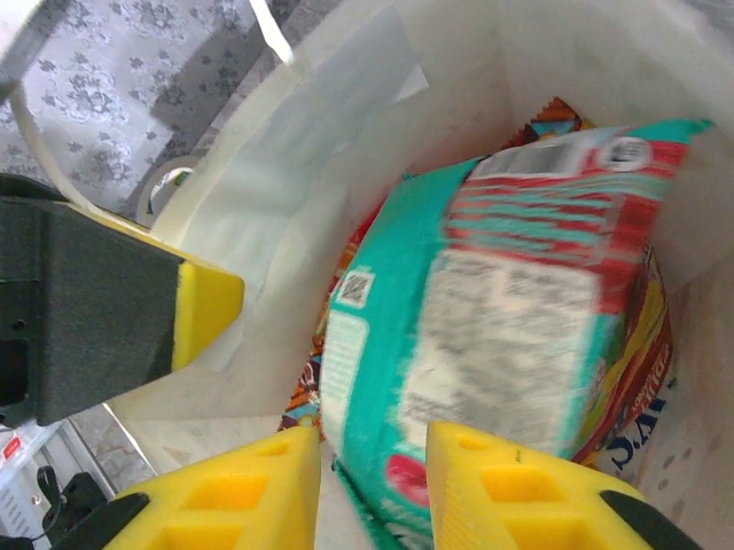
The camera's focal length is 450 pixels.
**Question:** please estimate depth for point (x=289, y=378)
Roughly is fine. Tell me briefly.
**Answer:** 212 millimeters.

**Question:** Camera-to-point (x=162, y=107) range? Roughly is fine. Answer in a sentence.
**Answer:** That's 546 millimeters.

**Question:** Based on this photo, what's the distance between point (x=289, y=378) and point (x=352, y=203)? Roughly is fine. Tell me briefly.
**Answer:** Somewhere around 88 millimeters.

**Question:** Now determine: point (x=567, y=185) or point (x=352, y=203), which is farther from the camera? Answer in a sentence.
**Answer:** I'd go with point (x=352, y=203).

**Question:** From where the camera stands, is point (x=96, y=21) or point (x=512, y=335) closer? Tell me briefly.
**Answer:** Point (x=512, y=335), it seems.

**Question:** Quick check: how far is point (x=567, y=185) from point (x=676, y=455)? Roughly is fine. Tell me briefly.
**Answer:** Best guess: 140 millimeters.

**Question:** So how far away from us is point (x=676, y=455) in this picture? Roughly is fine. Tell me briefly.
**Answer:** About 193 millimeters from the camera.

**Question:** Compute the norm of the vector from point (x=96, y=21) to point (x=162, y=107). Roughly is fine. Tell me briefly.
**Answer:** Roughly 111 millimeters in a straight line.

